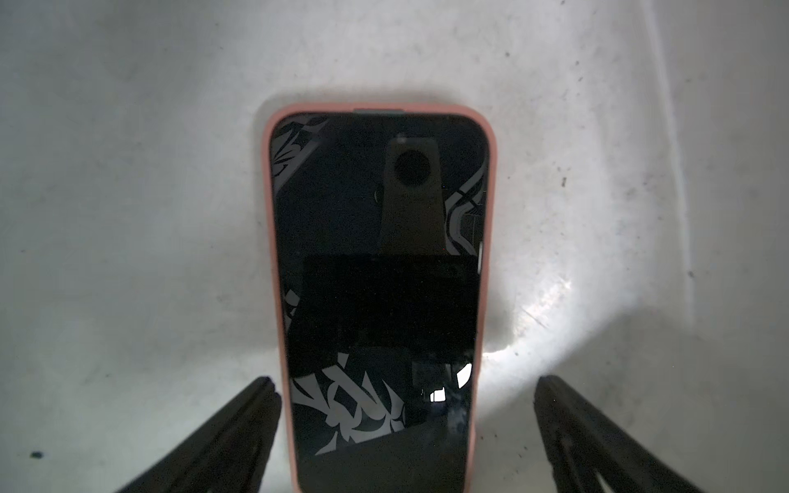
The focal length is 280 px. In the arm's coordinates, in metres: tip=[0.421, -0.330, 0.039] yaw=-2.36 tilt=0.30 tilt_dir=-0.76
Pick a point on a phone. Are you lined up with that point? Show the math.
Phone: pixel (379, 175)
Where the gripper would land: (401, 379)
Gap right in the picture ≈ -0.006 m
Gap up in the picture ≈ 0.069 m
Picture right, in the arm's axes = (cos(yaw), sin(yaw)) = (cos(-2.36), sin(-2.36)) = (-0.710, -0.704)
Picture up, in the arm's axes = (-sin(yaw), cos(yaw)) = (0.704, -0.710)
Move = gap right * picture right + gap up * picture up = -0.006 * (-0.710, -0.704) + 0.069 * (0.704, -0.710) = (0.053, -0.045) m
New position = tip + move = (0.421, -0.330) + (0.053, -0.045) = (0.474, -0.375) m
Distance to move = sqrt(0.053^2 + (-0.045)^2) = 0.070 m
Lined up (within 0.02 m)? 0.070 >= 0.02, so no
